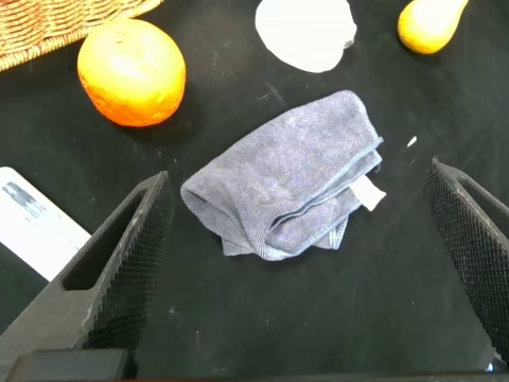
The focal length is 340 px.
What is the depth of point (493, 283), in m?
0.086
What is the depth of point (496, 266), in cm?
8.4
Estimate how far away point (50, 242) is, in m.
0.220
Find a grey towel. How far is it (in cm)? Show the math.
Position in the image: (288, 174)
Opposite edges: (257, 128), (336, 247)
Apparent size = sqrt((336 - 257)^2 + (247 - 128)^2) = 143 px
Real size: about 12.0 cm
Depth = focal length * real size / apparent size = 340 * 12.0 / 143 = 28.5 cm
